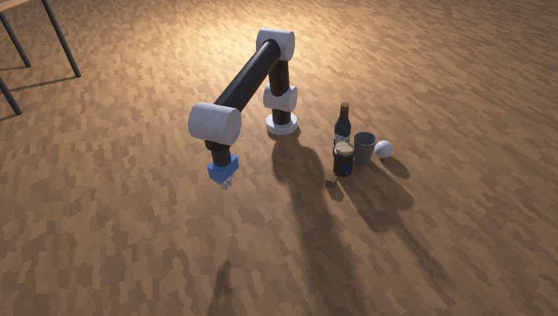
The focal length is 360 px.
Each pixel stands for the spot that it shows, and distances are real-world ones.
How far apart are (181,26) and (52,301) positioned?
77.89 inches

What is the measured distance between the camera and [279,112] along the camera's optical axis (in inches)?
58.75

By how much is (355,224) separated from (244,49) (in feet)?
4.620

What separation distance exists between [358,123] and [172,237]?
90.0cm

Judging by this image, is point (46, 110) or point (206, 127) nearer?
point (206, 127)

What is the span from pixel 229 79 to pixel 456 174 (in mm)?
1181

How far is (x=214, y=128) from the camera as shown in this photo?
3.180 ft

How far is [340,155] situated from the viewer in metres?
1.271

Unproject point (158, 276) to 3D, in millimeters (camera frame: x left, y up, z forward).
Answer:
(352, -344, 1060)

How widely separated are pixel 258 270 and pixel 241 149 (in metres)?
0.565

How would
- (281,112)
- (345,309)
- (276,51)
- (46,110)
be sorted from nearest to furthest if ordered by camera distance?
(345,309), (276,51), (281,112), (46,110)

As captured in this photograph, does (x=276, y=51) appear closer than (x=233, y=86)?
No

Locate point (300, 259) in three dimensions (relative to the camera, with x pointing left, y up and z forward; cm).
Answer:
(-6.4, -30.1, 108.4)

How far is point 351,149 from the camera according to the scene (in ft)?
4.151

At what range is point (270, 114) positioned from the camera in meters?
1.597

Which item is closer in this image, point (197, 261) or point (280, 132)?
point (197, 261)

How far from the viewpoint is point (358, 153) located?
1.343m

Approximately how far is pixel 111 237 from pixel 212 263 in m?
0.354

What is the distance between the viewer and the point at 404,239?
112.3 centimetres

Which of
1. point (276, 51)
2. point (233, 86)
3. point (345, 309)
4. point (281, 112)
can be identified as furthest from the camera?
point (281, 112)

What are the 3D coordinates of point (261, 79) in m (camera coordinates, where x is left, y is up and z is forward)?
(0.056, 0.249, 1.163)

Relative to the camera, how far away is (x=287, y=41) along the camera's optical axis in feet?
4.149

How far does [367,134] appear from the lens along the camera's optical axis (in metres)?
1.362
